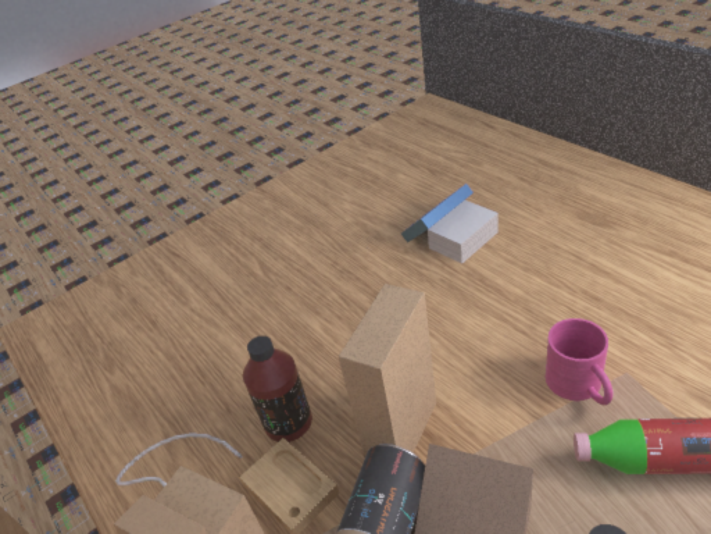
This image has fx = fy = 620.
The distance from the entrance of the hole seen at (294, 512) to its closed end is 0.010 metres.
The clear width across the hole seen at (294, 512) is 0.013 metres.
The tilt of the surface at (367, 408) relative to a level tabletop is 90°.
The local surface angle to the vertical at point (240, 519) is 0°.
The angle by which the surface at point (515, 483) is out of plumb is 49°.
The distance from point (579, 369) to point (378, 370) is 0.280 metres.
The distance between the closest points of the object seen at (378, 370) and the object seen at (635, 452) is 0.174 metres.
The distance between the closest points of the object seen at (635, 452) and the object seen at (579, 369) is 0.026 metres.
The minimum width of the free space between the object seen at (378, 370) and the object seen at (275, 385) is 0.094 metres.
